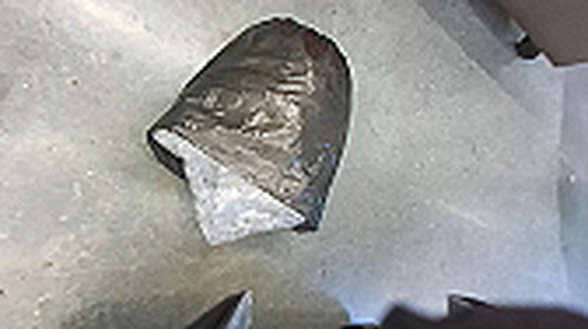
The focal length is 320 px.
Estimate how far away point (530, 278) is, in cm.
127.1
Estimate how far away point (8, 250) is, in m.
0.471
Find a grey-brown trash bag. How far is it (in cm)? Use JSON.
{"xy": [246, 138], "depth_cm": 46.9}
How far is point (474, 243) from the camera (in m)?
1.074
